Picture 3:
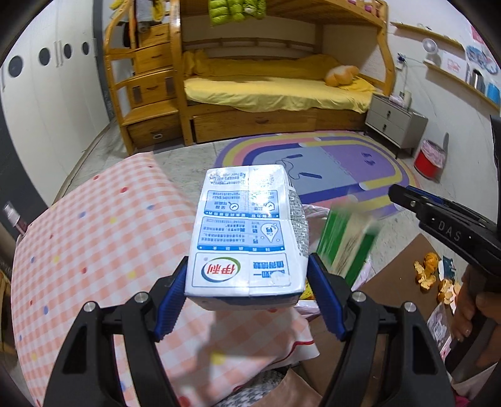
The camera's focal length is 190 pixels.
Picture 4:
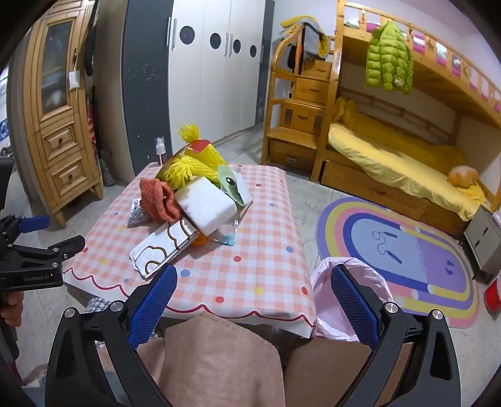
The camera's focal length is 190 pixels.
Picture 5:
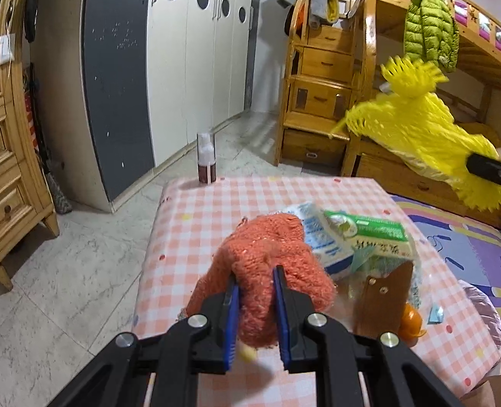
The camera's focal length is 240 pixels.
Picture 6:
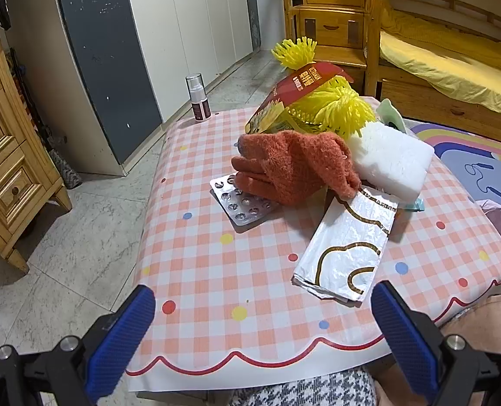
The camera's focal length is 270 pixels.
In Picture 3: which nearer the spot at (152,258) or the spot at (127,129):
spot at (152,258)
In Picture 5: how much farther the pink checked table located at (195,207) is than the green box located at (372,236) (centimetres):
7.9
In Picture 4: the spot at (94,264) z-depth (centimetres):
25.9
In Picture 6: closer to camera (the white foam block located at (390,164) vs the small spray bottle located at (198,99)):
white foam block
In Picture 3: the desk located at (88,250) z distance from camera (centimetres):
20.5
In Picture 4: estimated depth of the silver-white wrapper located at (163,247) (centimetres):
28.4
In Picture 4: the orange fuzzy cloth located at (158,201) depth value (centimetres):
28.8
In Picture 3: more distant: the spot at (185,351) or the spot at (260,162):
spot at (260,162)
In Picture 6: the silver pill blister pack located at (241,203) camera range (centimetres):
32.9
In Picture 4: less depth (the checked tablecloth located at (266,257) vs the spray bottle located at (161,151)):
checked tablecloth
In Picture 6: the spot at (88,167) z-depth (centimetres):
120.2
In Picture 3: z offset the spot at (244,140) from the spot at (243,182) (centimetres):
113.5
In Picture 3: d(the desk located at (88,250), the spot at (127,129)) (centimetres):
123.5
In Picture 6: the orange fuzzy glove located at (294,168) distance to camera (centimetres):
27.8
